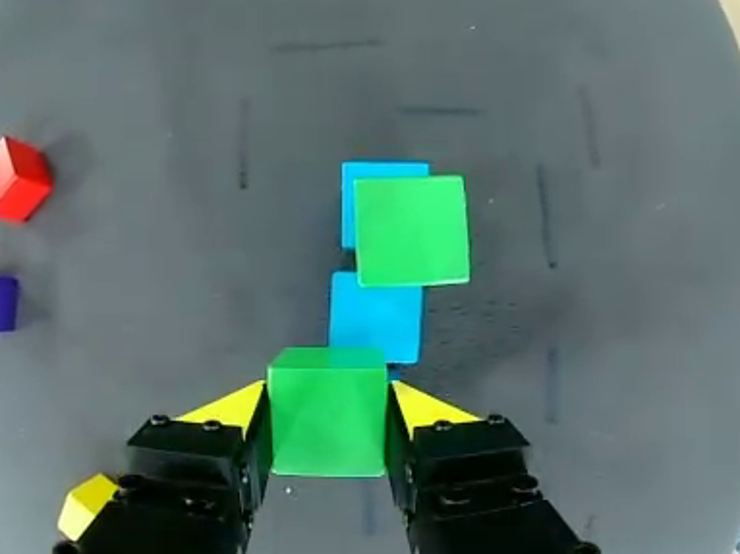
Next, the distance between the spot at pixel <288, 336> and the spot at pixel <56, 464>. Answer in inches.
6.3 in
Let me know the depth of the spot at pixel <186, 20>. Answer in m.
0.164 m
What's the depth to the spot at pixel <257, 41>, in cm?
16.5 cm
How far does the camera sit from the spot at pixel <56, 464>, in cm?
15.8 cm
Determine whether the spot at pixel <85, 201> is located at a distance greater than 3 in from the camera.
Yes
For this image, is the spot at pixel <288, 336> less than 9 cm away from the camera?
No
